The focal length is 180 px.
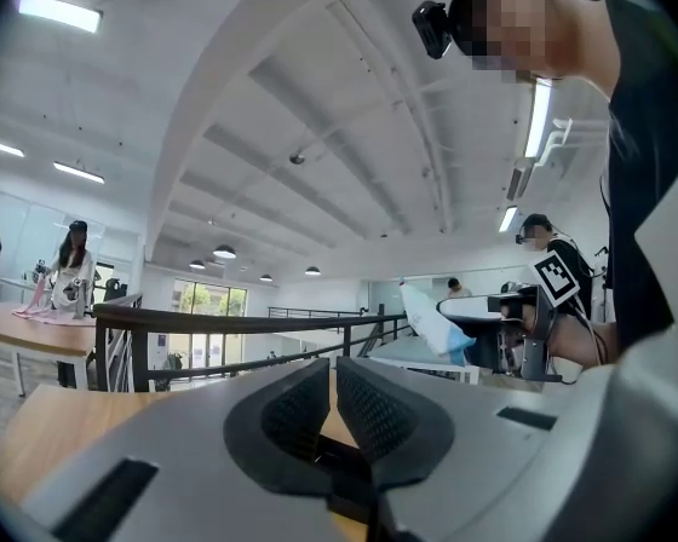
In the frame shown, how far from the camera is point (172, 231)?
504.9 centimetres

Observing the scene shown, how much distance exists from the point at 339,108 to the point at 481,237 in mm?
5274

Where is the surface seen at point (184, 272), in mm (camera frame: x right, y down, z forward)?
(-6018, 102, 5880)

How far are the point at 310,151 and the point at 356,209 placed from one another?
2403 millimetres

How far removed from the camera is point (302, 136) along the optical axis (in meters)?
2.63

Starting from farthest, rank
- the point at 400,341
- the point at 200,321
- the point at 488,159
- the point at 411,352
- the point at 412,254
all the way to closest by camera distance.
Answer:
the point at 412,254 > the point at 488,159 > the point at 400,341 > the point at 411,352 > the point at 200,321

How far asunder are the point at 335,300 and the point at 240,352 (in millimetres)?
4781

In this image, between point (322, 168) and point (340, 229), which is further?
point (340, 229)

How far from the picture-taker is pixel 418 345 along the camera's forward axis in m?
1.74

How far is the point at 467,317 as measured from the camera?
0.19m

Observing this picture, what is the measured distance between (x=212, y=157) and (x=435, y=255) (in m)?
6.53

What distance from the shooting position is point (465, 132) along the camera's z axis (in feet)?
6.74

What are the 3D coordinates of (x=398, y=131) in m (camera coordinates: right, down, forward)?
(0.943, -2.166, 2.358)

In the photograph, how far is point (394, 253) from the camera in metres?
6.28

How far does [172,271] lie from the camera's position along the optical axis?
5645 mm

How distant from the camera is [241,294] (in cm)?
717.0

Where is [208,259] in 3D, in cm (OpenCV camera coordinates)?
(-529.9, -44.9, 651.4)

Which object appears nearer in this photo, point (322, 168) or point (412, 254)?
point (322, 168)

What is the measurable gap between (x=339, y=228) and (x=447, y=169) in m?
3.81

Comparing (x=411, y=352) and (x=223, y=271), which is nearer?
(x=411, y=352)

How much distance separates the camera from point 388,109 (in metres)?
2.01

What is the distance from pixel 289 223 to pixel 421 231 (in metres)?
4.38

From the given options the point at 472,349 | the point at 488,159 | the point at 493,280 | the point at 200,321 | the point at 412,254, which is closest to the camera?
the point at 472,349
